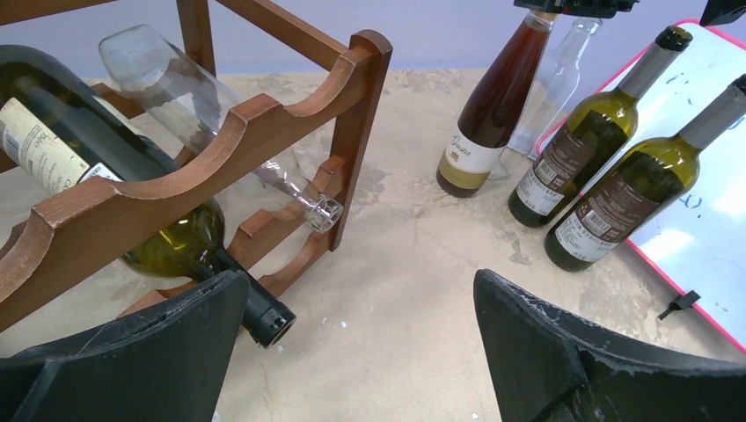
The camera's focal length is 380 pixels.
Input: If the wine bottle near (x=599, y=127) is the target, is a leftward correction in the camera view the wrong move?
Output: yes
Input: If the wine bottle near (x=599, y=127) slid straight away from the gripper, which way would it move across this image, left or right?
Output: right
